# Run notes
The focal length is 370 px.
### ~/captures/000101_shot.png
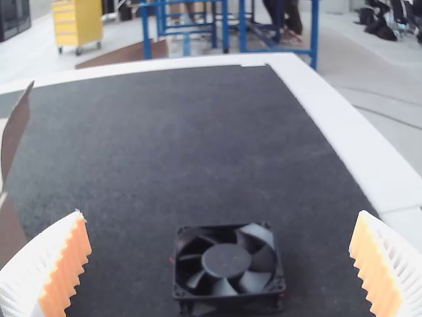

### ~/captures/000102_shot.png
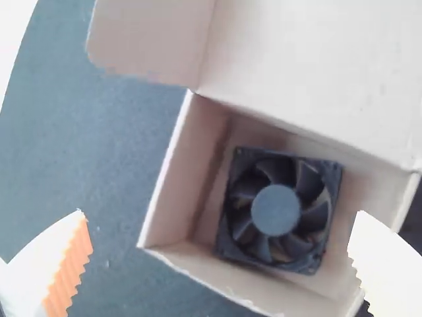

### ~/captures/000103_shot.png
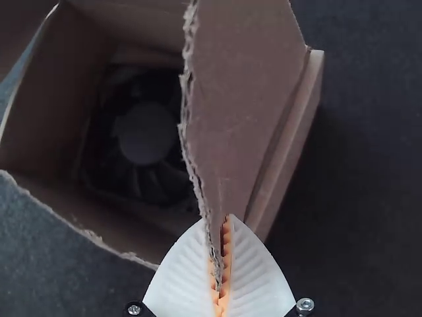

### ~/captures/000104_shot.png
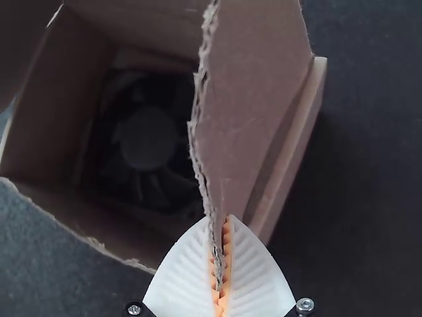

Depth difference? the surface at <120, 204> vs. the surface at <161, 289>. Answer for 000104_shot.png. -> 15.0 cm
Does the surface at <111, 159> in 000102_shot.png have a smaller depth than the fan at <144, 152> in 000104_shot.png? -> no
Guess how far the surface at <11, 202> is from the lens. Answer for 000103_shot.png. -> 29.6 cm
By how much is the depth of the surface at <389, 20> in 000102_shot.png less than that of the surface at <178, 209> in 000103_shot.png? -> 6.3 cm
